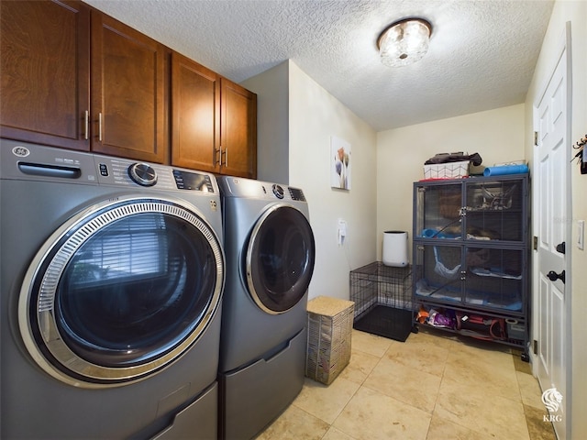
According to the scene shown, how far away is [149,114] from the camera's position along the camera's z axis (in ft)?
4.74

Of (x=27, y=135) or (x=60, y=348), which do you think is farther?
(x=27, y=135)

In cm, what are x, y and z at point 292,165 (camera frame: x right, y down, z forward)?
(-1, -41, 192)

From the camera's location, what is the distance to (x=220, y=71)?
80.0 inches

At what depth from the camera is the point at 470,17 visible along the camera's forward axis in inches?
56.9

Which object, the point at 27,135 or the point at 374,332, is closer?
the point at 27,135

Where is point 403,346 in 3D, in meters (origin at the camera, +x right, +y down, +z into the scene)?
(0.95, 1.10, 2.20)

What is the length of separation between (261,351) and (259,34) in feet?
6.12

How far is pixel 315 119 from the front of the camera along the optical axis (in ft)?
7.18

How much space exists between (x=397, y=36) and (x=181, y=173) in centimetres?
150

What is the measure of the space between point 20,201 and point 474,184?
292 centimetres

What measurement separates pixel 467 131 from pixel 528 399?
2431 mm

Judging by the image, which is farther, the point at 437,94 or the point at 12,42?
the point at 437,94

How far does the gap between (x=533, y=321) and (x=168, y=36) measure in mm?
3266

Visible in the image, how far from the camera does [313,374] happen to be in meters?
1.78

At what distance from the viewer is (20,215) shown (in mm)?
638

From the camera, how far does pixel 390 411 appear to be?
149 cm

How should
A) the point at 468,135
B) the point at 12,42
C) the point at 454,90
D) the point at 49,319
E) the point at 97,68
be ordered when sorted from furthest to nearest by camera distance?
the point at 468,135, the point at 454,90, the point at 97,68, the point at 12,42, the point at 49,319

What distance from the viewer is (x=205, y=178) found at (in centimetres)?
110

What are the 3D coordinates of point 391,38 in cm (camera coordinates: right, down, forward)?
(60, -111, 155)

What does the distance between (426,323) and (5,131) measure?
3.13 metres

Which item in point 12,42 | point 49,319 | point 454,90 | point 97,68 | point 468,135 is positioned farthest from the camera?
point 468,135

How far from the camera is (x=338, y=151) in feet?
8.09
